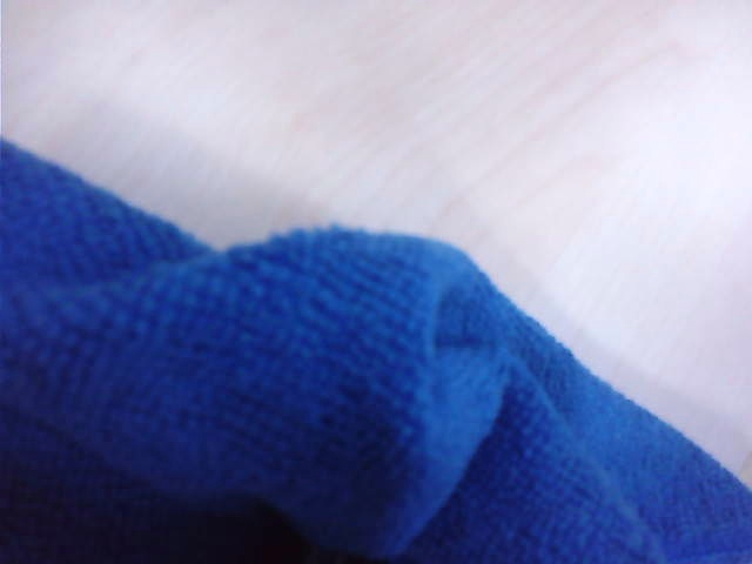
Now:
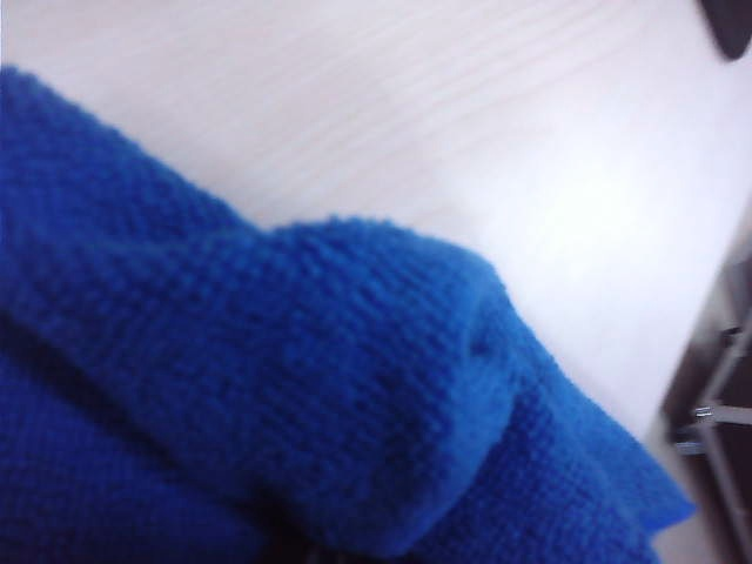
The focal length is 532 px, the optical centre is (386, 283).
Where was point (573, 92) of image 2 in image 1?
out of view
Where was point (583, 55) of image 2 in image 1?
out of view
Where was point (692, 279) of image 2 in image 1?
out of view
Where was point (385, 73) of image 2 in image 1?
out of view
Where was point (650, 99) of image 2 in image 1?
out of view
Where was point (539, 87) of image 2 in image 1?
out of view
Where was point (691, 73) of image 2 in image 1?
out of view
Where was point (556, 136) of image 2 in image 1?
out of view
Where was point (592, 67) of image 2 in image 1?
out of view
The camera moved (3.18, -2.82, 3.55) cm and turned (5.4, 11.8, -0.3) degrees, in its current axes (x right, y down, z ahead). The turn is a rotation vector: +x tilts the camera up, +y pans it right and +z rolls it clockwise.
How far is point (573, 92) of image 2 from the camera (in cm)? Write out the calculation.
Same point in image 1: out of view, so can't triangulate
Estimated depth ≈ 15.7 cm
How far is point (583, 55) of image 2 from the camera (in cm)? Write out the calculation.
Same point in image 1: out of view, so can't triangulate
Estimated depth ≈ 16.1 cm
